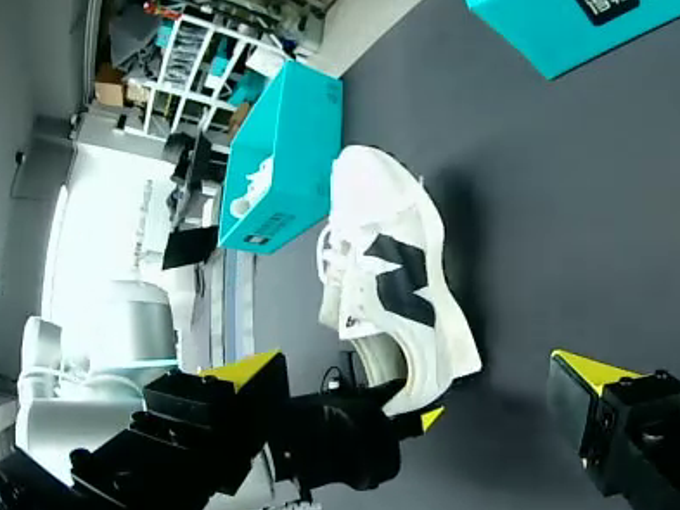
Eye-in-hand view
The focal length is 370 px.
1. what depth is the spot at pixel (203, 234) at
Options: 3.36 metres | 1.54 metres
1.54 metres
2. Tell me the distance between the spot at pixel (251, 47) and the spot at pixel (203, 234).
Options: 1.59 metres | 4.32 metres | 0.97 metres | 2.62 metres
2.62 metres
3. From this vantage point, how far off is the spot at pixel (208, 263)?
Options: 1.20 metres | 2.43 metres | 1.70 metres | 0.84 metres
1.70 metres
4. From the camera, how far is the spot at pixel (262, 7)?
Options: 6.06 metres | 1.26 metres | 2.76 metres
2.76 metres
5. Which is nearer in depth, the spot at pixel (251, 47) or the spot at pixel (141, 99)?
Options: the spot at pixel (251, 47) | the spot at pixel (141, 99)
the spot at pixel (251, 47)
